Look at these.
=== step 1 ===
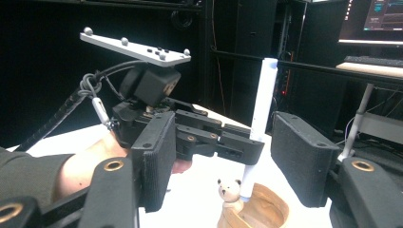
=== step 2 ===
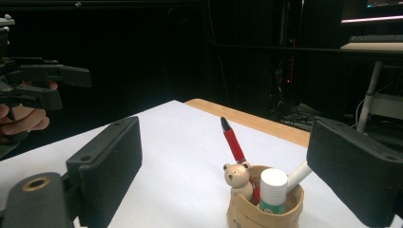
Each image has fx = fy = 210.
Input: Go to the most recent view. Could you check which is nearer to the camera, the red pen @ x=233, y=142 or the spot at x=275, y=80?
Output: the red pen @ x=233, y=142
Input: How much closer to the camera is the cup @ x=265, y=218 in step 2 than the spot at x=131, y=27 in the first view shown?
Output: 101.0 cm
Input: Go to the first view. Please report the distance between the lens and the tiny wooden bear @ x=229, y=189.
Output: around 23.1 cm
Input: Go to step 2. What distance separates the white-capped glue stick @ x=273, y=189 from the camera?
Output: around 19.5 cm
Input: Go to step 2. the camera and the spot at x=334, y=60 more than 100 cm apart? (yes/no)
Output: yes
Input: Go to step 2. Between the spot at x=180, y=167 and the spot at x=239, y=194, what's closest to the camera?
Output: the spot at x=239, y=194
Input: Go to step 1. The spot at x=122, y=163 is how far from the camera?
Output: around 6.5 cm
